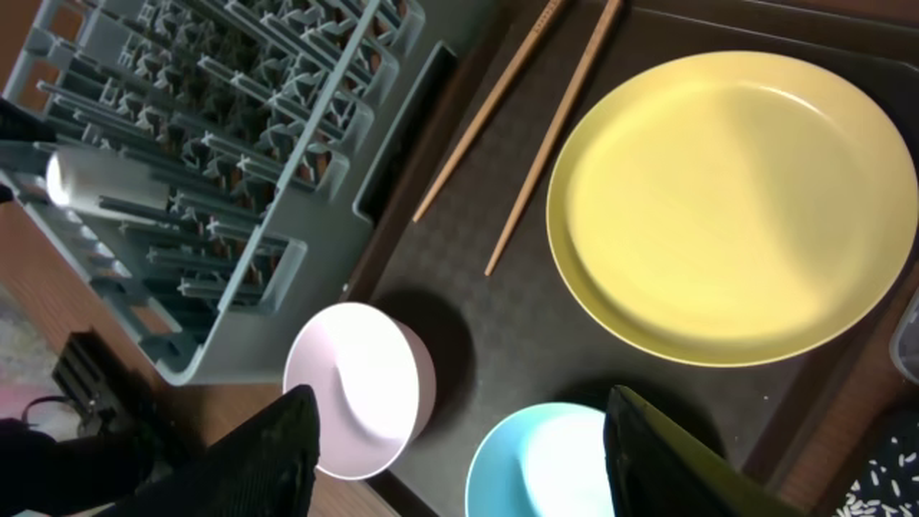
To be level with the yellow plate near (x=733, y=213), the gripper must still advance 19.0 centimeters.
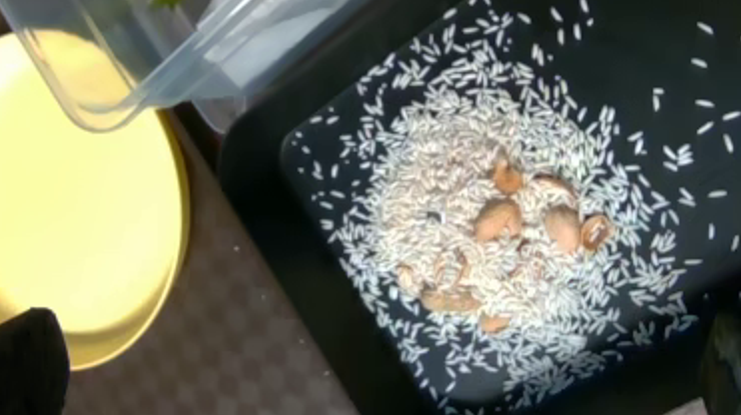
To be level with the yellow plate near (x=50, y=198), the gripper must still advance 24.7 centimeters.
